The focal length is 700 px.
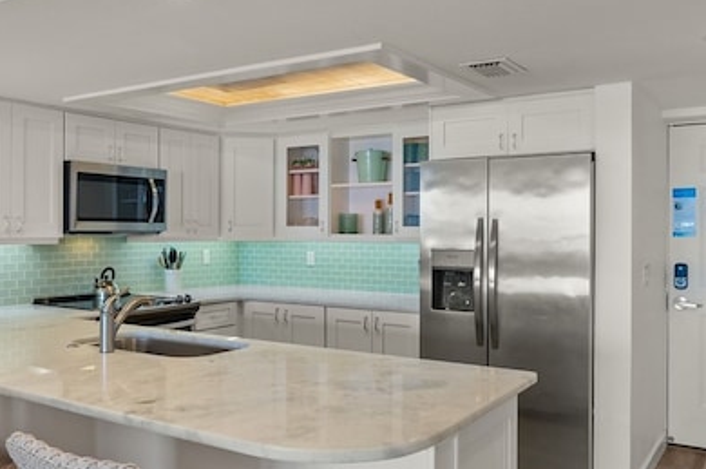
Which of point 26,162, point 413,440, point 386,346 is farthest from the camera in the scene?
point 386,346

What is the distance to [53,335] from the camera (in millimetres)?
3016

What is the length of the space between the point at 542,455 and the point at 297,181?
265 centimetres

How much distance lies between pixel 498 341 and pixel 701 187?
181 centimetres

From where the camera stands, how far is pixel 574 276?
3.74 meters

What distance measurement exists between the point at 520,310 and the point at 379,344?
1.18 metres

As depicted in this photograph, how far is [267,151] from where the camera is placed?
5450mm

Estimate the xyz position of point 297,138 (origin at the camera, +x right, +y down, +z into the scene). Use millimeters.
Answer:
(-431, -739, 5391)

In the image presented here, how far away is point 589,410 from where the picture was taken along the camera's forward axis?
3.74 meters

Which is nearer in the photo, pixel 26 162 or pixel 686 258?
pixel 26 162

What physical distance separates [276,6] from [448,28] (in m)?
0.67

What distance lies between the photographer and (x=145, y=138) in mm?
4687

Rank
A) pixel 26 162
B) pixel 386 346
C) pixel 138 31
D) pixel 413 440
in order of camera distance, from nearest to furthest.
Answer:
pixel 413 440
pixel 138 31
pixel 26 162
pixel 386 346

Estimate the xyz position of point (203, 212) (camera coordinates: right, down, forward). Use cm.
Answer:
(-112, -16, 515)

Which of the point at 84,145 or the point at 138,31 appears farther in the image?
the point at 84,145

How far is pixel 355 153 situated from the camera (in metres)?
5.31

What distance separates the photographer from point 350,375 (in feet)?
7.49

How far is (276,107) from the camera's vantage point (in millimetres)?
4524

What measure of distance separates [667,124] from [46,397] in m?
4.10

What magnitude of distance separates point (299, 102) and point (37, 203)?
5.53ft

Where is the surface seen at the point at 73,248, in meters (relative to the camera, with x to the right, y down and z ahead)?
(-1.88, 0.10, 4.56)

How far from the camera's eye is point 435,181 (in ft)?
13.5

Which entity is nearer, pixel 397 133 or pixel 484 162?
pixel 484 162
